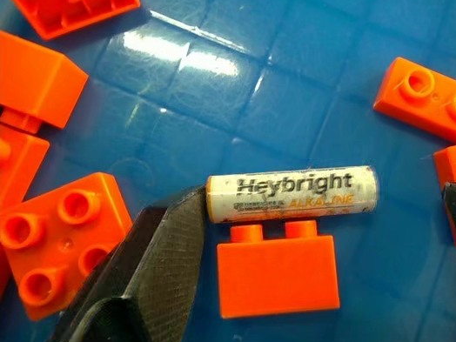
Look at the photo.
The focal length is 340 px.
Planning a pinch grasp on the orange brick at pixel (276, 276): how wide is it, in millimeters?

19 millimeters

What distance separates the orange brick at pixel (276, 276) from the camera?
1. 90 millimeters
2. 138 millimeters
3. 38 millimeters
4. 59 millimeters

1. 90 millimeters

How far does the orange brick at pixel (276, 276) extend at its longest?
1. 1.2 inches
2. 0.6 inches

1. 1.2 inches

